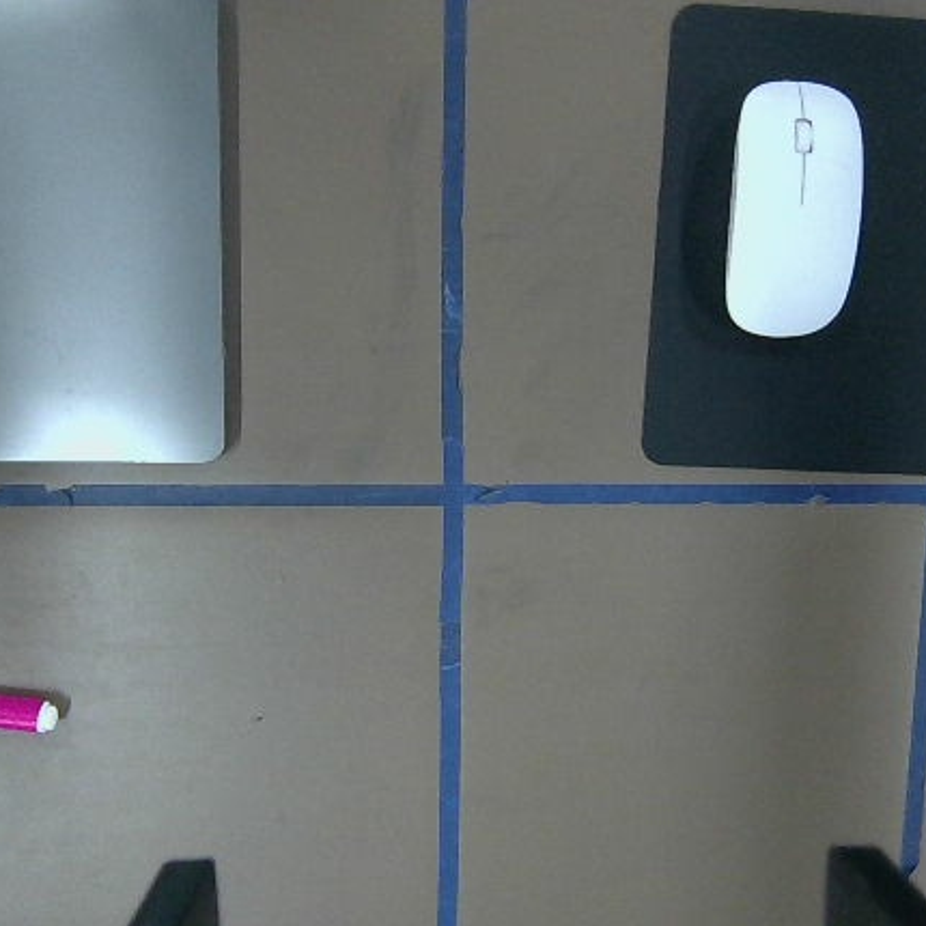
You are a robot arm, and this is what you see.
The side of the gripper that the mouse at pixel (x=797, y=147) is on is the right.
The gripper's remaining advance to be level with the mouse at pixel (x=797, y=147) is 0.305 m.
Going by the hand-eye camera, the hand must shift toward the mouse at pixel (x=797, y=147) up.
